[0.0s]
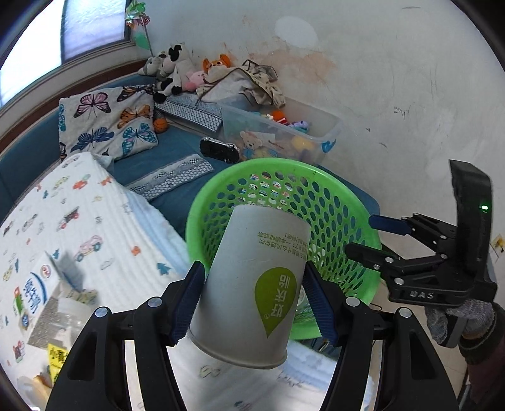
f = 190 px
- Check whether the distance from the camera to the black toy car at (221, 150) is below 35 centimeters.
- no
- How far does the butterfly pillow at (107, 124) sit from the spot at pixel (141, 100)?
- 24.1 centimeters
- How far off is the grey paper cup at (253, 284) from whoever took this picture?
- 8.7 centimeters
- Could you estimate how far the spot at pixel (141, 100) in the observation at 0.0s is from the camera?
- 81.8 centimeters
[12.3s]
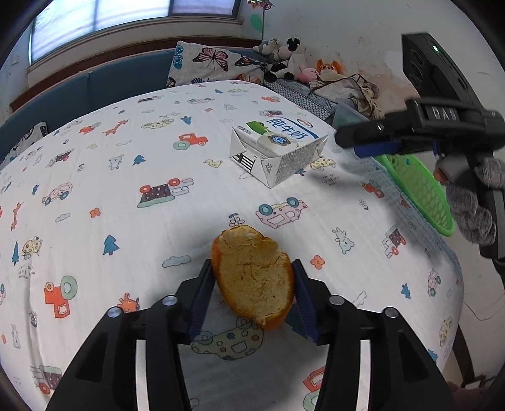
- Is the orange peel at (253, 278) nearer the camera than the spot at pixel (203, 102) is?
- yes
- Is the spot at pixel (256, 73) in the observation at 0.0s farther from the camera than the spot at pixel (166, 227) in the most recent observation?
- yes
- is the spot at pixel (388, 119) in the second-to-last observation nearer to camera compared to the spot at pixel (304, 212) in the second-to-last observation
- no
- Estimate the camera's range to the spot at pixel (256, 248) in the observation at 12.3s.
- 11.2 centimeters
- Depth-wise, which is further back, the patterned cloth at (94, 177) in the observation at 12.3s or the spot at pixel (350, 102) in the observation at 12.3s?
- the spot at pixel (350, 102) in the observation at 12.3s
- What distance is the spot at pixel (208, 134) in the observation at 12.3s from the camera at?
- 23.8 centimeters
